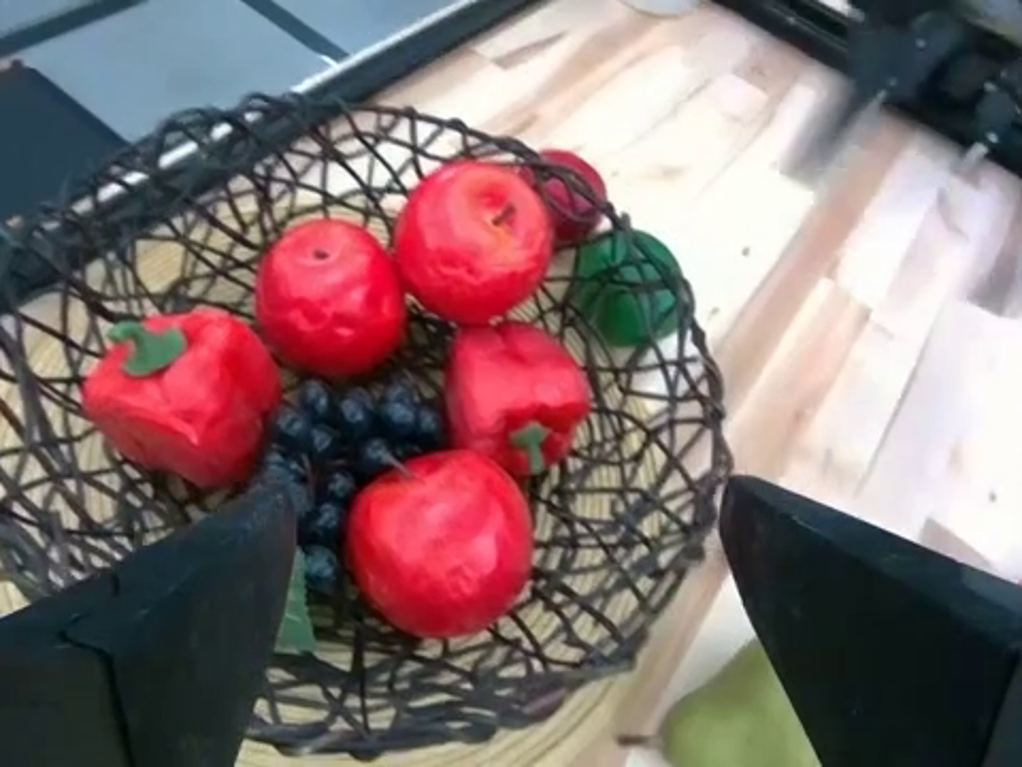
Operator: Would a ruler show the red apple located at column 473, row 226 as wider than 40 mm?
1) Yes 2) No
Robot: 1
Operator: What does the red pepper located at column 179, row 386 measure across?
1) 74 mm 2) 36 mm
Robot: 1
Operator: Checking: how far is the red pepper located at column 179, row 386 from my camera right now?
1) 283 mm 2) 142 mm 3) 565 mm 4) 1128 mm
Robot: 1
Operator: Need depth of the small red fruit located at column 326, row 290 from the camera.
1) 182 mm 2) 1168 mm 3) 338 mm 4) 629 mm
Robot: 3
Operator: Measure the red pepper located at column 179, row 386 to the yellow-green pear located at column 729, row 727, straight line.
1) 278 mm 2) 553 mm
Robot: 1
Operator: Measure the straight-line distance from the red apple located at column 473, row 226 to the small red fruit located at column 326, row 290.
1) 111 mm 2) 78 mm
Robot: 2
